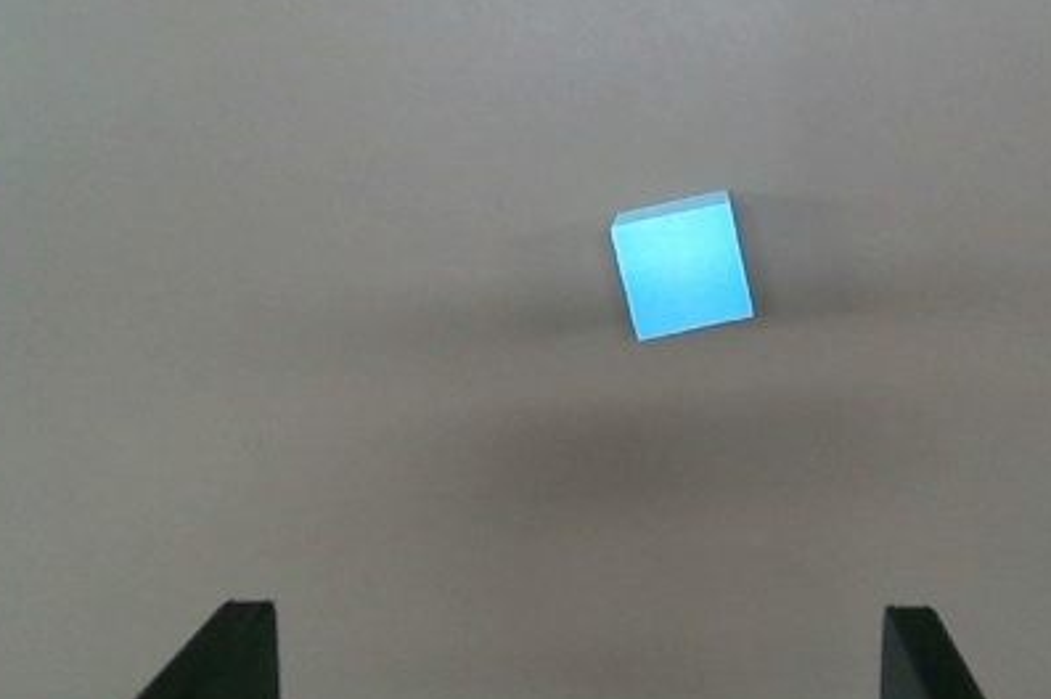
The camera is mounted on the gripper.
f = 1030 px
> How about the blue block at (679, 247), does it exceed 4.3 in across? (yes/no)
No
